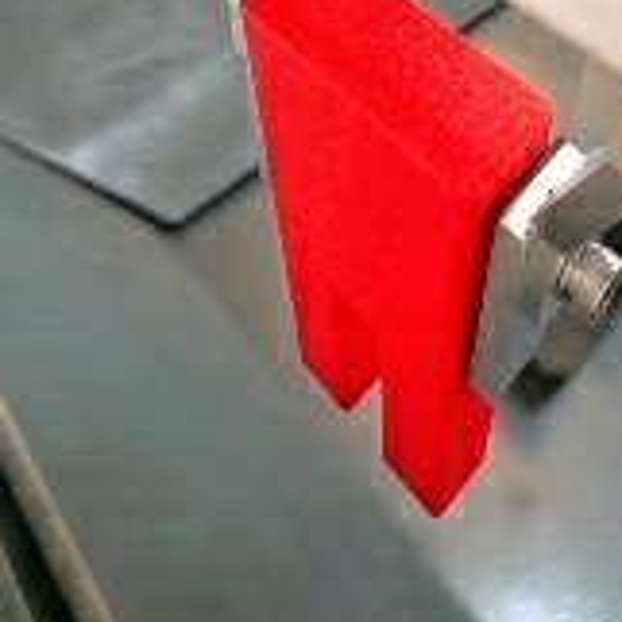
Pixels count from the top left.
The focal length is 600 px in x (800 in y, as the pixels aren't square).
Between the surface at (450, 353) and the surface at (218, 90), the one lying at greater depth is the surface at (218, 90).
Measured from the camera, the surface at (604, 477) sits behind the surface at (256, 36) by 23.9 cm.
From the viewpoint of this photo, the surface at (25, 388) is 26.7 cm away.
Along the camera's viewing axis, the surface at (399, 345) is 14.2 cm out.
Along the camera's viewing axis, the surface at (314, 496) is 32.7 cm out.
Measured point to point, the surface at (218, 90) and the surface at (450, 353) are 45.7 cm apart.
